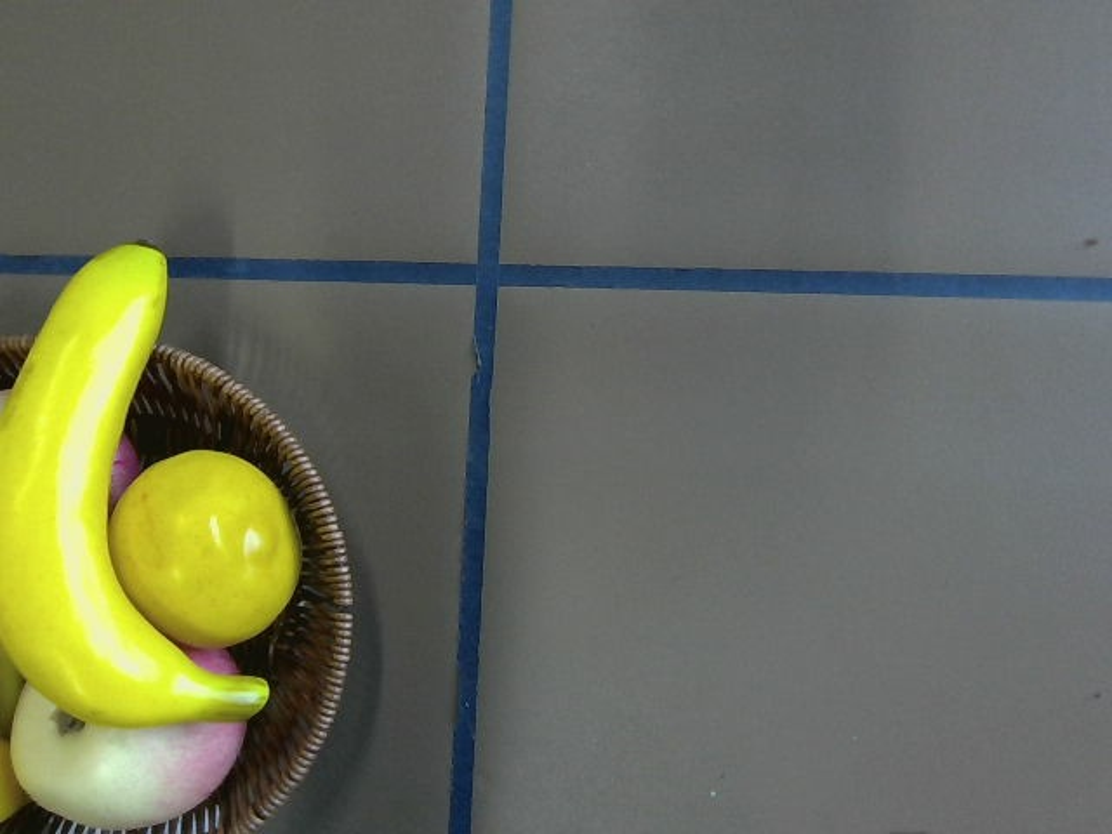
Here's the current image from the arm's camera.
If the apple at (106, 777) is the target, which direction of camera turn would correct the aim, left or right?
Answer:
left
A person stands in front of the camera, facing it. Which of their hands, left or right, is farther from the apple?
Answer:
left
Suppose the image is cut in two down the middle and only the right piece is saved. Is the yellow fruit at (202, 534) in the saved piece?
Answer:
no
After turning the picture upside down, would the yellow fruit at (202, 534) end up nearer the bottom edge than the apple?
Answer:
yes
